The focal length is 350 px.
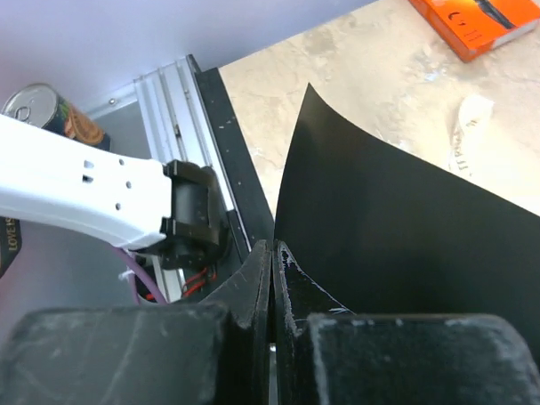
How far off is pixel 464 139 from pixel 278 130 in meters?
0.227

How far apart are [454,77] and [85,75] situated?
50.3 cm

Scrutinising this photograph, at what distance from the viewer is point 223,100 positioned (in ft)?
1.673

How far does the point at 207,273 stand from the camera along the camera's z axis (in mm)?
407

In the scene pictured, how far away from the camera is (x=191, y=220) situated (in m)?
0.290

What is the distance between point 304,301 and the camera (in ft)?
0.269

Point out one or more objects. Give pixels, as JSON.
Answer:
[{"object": "black paper", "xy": [392, 227]}]

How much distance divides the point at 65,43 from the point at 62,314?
53.3 centimetres

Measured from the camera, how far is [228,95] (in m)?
0.510

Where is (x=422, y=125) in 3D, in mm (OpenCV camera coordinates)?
(186, -95, 424)

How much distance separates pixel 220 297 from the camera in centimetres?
8.5

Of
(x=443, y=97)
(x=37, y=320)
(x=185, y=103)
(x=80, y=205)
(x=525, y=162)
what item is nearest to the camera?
(x=37, y=320)

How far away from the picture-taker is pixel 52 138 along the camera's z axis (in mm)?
219

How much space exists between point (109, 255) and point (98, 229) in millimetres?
223

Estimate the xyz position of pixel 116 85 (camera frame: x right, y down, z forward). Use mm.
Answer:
(-235, -180, 537)

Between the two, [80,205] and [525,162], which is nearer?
[80,205]

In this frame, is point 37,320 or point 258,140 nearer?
point 37,320

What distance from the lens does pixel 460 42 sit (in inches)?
16.91
